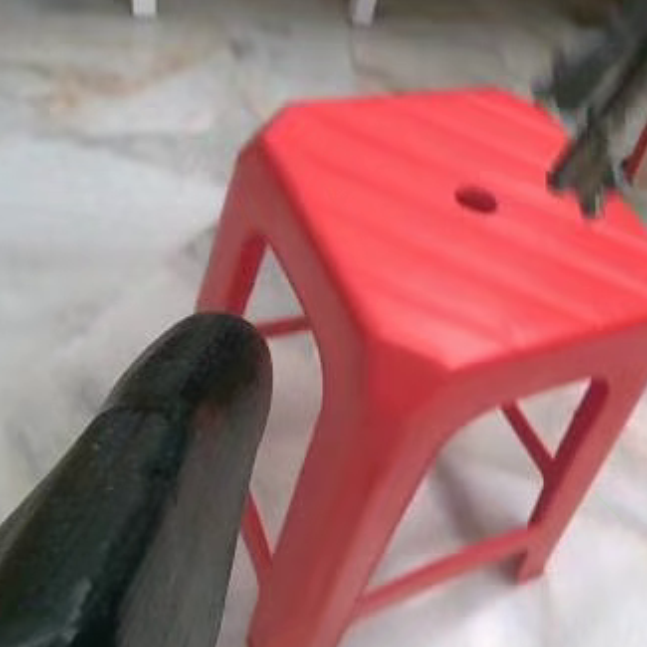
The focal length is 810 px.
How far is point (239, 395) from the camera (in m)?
0.087
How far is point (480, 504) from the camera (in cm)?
94.3
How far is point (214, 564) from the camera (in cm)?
7.9
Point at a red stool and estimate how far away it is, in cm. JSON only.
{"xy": [460, 291], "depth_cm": 53.3}
